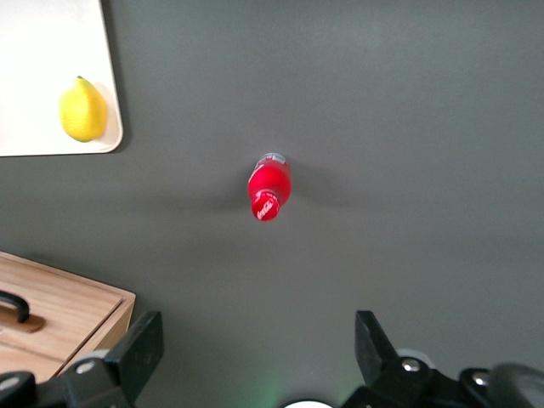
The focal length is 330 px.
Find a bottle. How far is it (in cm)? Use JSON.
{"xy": [269, 184], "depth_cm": 34.6}
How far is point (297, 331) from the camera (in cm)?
57.0
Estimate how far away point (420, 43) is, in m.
0.425
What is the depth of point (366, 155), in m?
0.472
